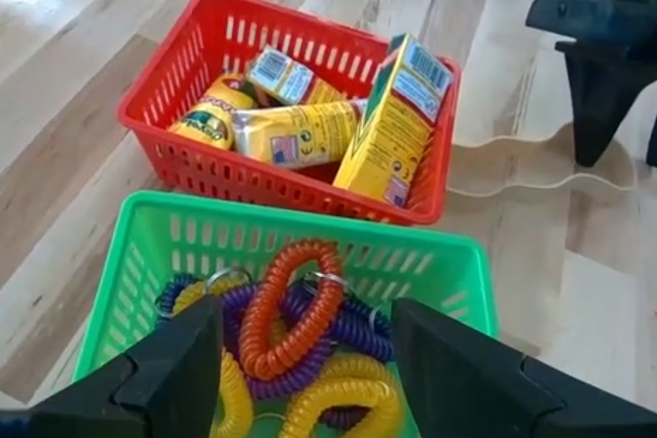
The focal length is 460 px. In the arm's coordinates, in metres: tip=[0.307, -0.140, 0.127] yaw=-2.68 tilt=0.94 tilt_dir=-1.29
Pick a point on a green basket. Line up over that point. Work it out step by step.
Green basket: pixel (182, 232)
Going straight down, the gripper lands at: (243, 399)
Offset right in the picture ≈ -0.029 m
Offset up in the picture ≈ 0.069 m
Picture right, in the arm's axes = (cos(yaw), sin(yaw)) = (cos(-2.68), sin(-2.68)) = (-0.895, -0.445)
Picture up, in the arm's axes = (-sin(yaw), cos(yaw)) = (0.445, -0.895)
Move = offset right * picture right + offset up * picture up = -0.029 * (-0.895, -0.445) + 0.069 * (0.445, -0.895) = (0.057, -0.049) m
Target = tip + move = (0.307, -0.140) + (0.057, -0.049) = (0.364, -0.189) m
Length of the move = sqrt(0.057^2 + (-0.049)^2) = 0.075 m
Lined up before the move (within 0.02 m)? 0.075 >= 0.02, so no
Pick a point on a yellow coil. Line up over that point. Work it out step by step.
Yellow coil: pixel (355, 383)
Going straight down, the gripper lands at: (243, 399)
Offset right in the picture ≈ 0.043 m
Offset up in the picture ≈ 0.005 m
Picture right, in the arm's axes = (cos(yaw), sin(yaw)) = (cos(-2.68), sin(-2.68)) = (-0.895, -0.445)
Picture up, in the arm's axes = (-sin(yaw), cos(yaw)) = (0.445, -0.895)
Move = offset right * picture right + offset up * picture up = 0.043 * (-0.895, -0.445) + 0.005 * (0.445, -0.895) = (-0.036, -0.024) m
Target = tip + move = (0.307, -0.140) + (-0.036, -0.024) = (0.271, -0.164) m
Length of the move = sqrt((-0.036)^2 + (-0.024)^2) = 0.043 m
Lined up before the move (within 0.02 m)? 0.043 >= 0.02, so no
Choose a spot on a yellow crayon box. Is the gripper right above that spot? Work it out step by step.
Yellow crayon box: pixel (411, 81)
Going straight down, the gripper lands at: (243, 399)
Offset right in the picture ≈ 0.075 m
Offset up in the picture ≈ 0.149 m
Picture right, in the arm's axes = (cos(yaw), sin(yaw)) = (cos(-2.68), sin(-2.68)) = (-0.895, -0.445)
Picture up, in the arm's axes = (-sin(yaw), cos(yaw)) = (0.445, -0.895)
Move = offset right * picture right + offset up * picture up = 0.075 * (-0.895, -0.445) + 0.149 * (0.445, -0.895) = (-0.001, -0.167) m
Target = tip + move = (0.307, -0.140) + (-0.001, -0.167) = (0.306, -0.307) m
Length of the move = sqrt((-0.001)^2 + (-0.167)^2) = 0.167 m
Lined up (within 0.02 m)? 0.167 >= 0.02, so no
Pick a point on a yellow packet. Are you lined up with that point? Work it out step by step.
Yellow packet: pixel (296, 137)
Going straight down, the gripper lands at: (243, 399)
Offset right in the picture ≈ 0.019 m
Offset up in the picture ≈ 0.120 m
Picture right, in the arm's axes = (cos(yaw), sin(yaw)) = (cos(-2.68), sin(-2.68)) = (-0.895, -0.445)
Picture up, in the arm's axes = (-sin(yaw), cos(yaw)) = (0.445, -0.895)
Move = offset right * picture right + offset up * picture up = 0.019 * (-0.895, -0.445) + 0.120 * (0.445, -0.895) = (0.036, -0.116) m
Target = tip + move = (0.307, -0.140) + (0.036, -0.116) = (0.343, -0.256) m
Length of the move = sqrt(0.036^2 + (-0.116)^2) = 0.121 m
Lined up (within 0.02 m)? 0.121 >= 0.02, so no
